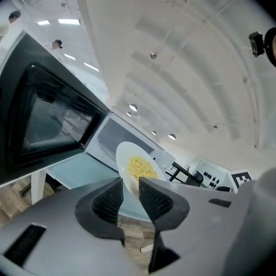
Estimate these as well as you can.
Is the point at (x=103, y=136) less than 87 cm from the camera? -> yes
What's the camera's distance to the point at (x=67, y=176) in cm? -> 19.3
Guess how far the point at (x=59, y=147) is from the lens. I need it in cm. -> 21.1
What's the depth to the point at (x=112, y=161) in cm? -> 40.8
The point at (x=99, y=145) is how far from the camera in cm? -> 43.5
